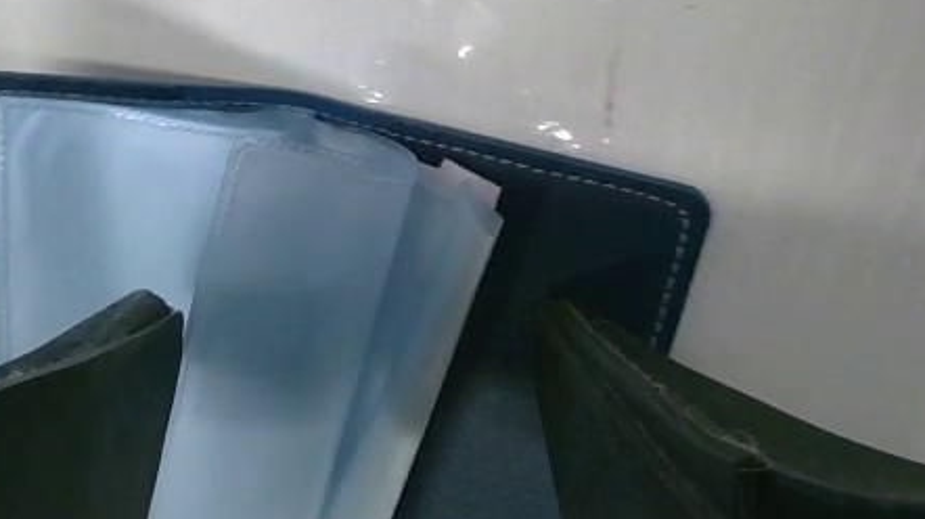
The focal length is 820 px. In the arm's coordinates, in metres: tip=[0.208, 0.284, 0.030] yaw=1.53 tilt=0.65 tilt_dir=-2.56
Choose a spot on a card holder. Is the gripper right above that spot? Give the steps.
Card holder: at (605, 239)
Where the gripper would land: (367, 313)
Offset right in the image ≈ 0.039 m
Offset up in the image ≈ 0.016 m
Image right, in the arm's axes = (cos(yaw), sin(yaw)) = (cos(1.53), sin(1.53)) = (0.041, 0.999)
Image up, in the arm's axes = (-sin(yaw), cos(yaw)) = (-0.999, 0.041)
Move = offset right * image right + offset up * image up = 0.039 * (0.041, 0.999) + 0.016 * (-0.999, 0.041) = (-0.014, 0.040) m
Target = tip + move = (0.208, 0.284) + (-0.014, 0.040) = (0.194, 0.324) m
Distance to move = sqrt((-0.014)^2 + 0.040^2) = 0.042 m
Lined up (within 0.02 m)? 0.042 >= 0.02, so no
